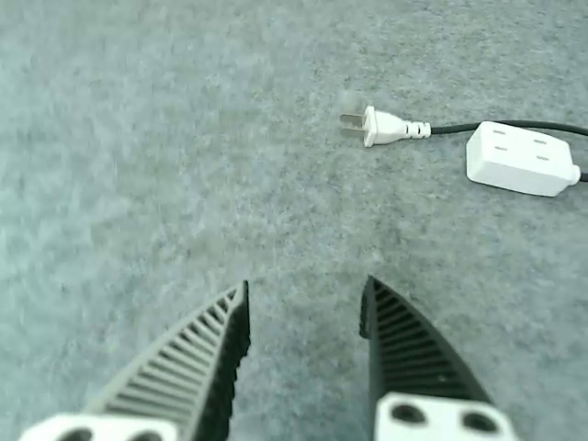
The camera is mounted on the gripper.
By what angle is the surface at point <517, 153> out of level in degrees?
6

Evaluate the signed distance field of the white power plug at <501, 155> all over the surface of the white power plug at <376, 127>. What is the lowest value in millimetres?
21

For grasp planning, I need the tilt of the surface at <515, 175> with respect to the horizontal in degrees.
88

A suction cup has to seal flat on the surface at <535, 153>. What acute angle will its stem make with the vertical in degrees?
7

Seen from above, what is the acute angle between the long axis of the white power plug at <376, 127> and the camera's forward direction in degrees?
80

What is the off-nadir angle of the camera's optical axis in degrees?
34

